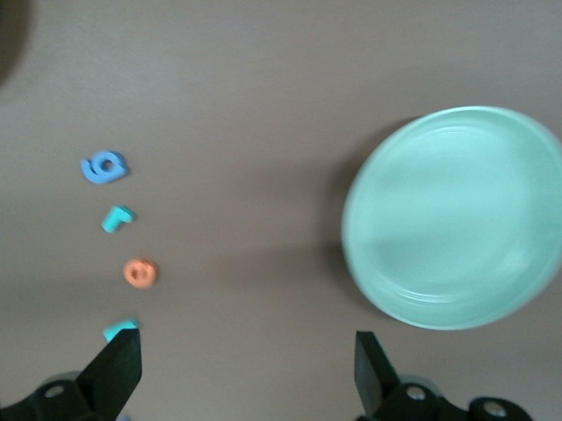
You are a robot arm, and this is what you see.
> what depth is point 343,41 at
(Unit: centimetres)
29.6cm or so.
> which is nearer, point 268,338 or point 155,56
Point 155,56, it seems.
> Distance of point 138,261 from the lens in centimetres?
Around 33.3cm.
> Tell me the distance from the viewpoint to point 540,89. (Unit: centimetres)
Somewhere near 31.2cm.
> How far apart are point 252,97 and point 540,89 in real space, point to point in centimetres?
Just about 24.7cm.
